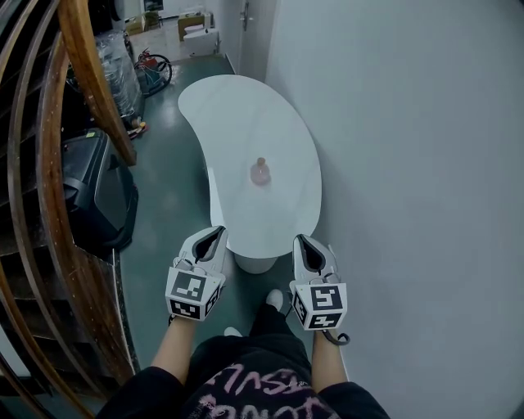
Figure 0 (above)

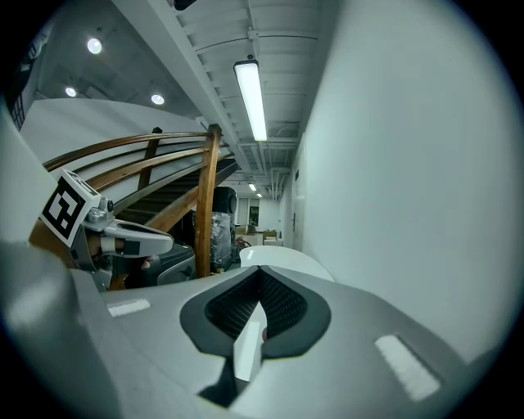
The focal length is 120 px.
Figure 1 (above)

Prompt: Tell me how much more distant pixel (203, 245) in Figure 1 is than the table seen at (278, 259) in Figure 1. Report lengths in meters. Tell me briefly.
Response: by 0.49 meters

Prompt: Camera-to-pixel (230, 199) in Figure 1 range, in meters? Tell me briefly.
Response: Looks like 2.75 meters.

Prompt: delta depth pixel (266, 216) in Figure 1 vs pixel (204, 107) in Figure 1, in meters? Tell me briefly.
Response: Something like 3.39 meters.

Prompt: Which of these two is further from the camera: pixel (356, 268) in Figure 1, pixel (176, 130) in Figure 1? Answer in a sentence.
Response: It's pixel (176, 130) in Figure 1.

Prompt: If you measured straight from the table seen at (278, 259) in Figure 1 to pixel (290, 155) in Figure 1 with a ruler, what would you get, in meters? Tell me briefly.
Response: 2.18 meters

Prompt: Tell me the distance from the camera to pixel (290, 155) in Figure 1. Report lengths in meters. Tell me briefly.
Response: 2.42 meters from the camera.

